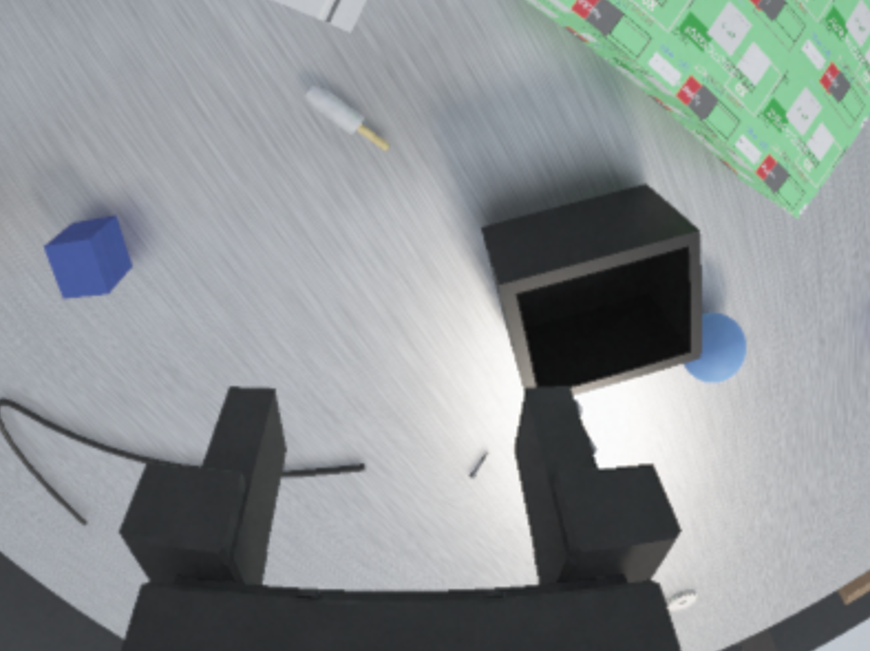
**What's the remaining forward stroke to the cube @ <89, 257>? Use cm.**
~12.0 centimeters.

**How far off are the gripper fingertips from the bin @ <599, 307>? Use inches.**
~7.7 inches.

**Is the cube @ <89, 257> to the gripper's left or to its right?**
Left.

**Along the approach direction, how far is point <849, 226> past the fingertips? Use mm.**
~150 millimeters.

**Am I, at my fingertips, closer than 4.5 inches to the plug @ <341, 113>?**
No.

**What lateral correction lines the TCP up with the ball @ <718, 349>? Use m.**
Right 0.180 meters.

